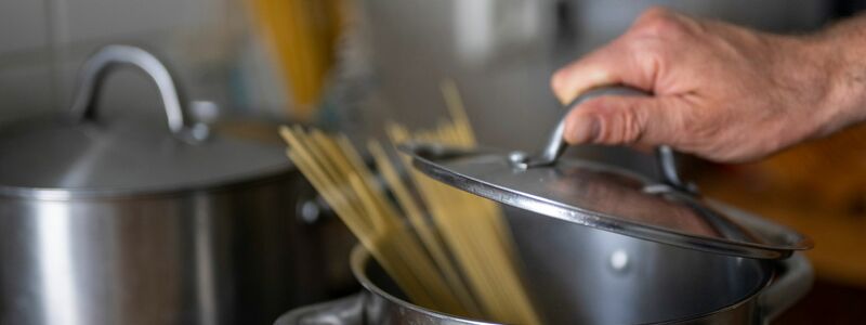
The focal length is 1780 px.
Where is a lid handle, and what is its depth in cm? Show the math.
Pixel: (560, 144)
Edges: (512, 153), (674, 157)
Span in pixels = sqrt((674 - 512)^2 + (157 - 153)^2) = 162 px
Actual span: about 9.2 cm
Depth = focal length * actual span / span in pixels = 1780 * 9.2 / 162 = 101.1 cm
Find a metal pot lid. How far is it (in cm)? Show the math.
Pixel: (606, 197)
Edges: (402, 148), (811, 246)
Span in pixels = sqrt((811 - 402)^2 + (246 - 148)^2) = 421 px
Actual span: about 22.6 cm
Depth = focal length * actual span / span in pixels = 1780 * 22.6 / 421 = 95.6 cm
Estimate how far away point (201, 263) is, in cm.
106.4
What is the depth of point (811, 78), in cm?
106.1
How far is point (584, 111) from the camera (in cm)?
99.4
